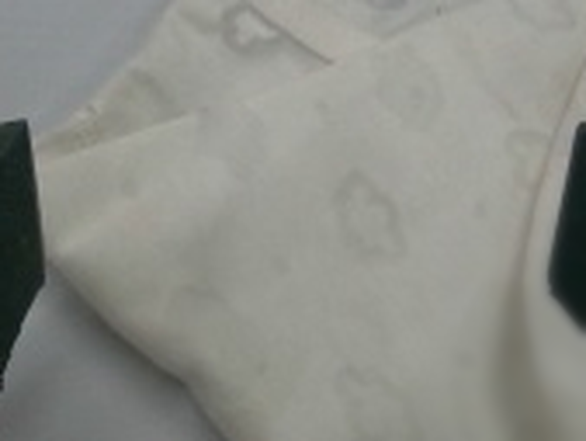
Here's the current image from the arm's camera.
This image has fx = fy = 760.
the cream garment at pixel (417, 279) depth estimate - 0.141m.
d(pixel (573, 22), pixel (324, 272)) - 0.093m.
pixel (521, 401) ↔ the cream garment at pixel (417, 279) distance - 0.028m.
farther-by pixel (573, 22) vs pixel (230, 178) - 0.042m.
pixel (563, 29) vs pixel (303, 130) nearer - Pixel (303, 130).
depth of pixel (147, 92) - 0.141m.
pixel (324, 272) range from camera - 0.136m.
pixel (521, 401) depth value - 0.135m.
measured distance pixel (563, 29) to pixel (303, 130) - 0.072m.
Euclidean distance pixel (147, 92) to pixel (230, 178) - 0.023m.
